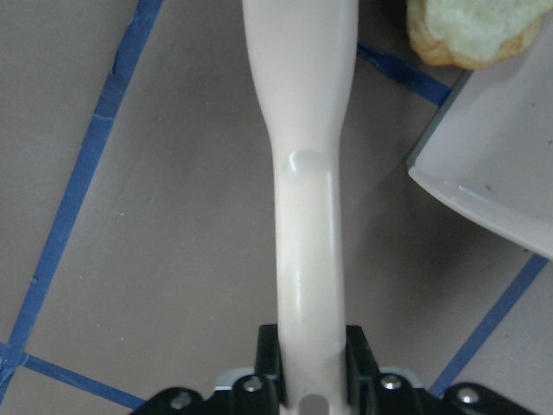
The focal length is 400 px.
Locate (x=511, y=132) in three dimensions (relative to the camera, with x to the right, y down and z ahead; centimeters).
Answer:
(11.2, -3.8, 19.9)

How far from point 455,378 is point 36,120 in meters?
0.282

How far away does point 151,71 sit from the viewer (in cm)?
18.9

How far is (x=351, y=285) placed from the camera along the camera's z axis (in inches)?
9.16

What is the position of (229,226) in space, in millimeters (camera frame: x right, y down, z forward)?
(-29, 9, 218)

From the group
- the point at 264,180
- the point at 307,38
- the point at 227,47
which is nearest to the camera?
the point at 307,38

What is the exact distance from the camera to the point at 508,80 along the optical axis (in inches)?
7.49

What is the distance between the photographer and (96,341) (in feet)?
0.805

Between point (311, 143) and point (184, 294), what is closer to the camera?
point (311, 143)

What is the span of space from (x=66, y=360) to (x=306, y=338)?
7.48 inches

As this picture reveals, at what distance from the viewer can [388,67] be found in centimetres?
18.9

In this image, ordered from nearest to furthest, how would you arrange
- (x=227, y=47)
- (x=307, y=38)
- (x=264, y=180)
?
(x=307, y=38)
(x=227, y=47)
(x=264, y=180)

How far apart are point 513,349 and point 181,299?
206 mm

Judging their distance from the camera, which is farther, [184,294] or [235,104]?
[184,294]

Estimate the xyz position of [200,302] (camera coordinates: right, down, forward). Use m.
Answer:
(-0.048, 0.054, 0.236)

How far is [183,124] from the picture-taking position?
0.199 m

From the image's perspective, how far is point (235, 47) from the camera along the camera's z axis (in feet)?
0.610

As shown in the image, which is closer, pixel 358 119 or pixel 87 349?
pixel 358 119

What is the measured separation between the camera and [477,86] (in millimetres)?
191

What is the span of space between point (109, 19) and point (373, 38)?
0.120 meters

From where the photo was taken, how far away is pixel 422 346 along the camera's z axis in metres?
0.248

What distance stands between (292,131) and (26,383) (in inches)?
9.71

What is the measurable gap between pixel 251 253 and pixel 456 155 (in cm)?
11.9
